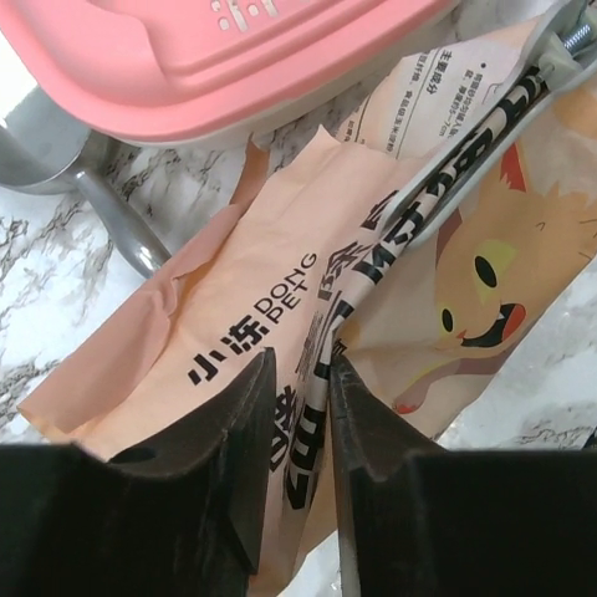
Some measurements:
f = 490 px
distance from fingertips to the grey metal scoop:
0.26 m
